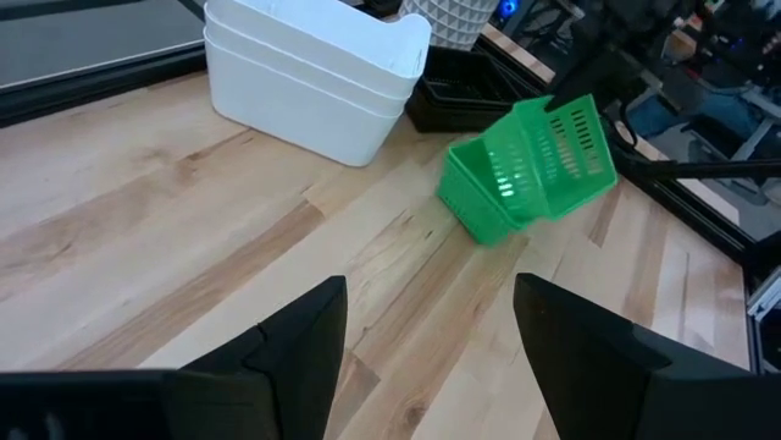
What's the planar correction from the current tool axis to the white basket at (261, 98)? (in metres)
It's 0.138 metres to the left and 0.040 metres up.
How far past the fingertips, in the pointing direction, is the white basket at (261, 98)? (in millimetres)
The white basket at (261, 98) is 299 millimetres ahead.
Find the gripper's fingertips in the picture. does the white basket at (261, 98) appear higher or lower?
In the picture, the white basket at (261, 98) appears higher than the gripper's fingertips.
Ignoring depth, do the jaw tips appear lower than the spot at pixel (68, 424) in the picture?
No.
